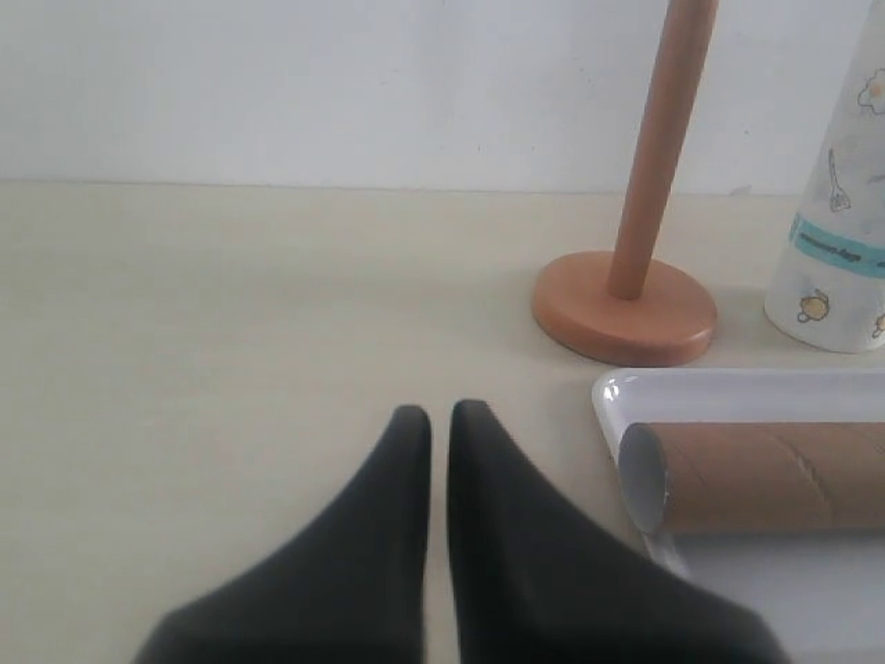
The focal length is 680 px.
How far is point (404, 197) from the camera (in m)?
0.67
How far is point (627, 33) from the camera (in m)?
0.61
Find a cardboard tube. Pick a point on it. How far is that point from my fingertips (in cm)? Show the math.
Where the fingertips would meet: at (449, 482), depth: about 12.0 cm
Cardboard tube: at (693, 476), depth: about 29.8 cm
Ahead = object depth - fingertip depth = 29.8 - 12.0 = 17.8 cm
Right of the fingertips: about 10.8 cm
Down from the fingertips: about 4.4 cm
Total distance = sqrt(ahead^2 + right^2 + down^2) = sqrt(17.8^2 + 10.8^2 + 4.4^2) = 21.3 cm
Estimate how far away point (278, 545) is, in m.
0.32
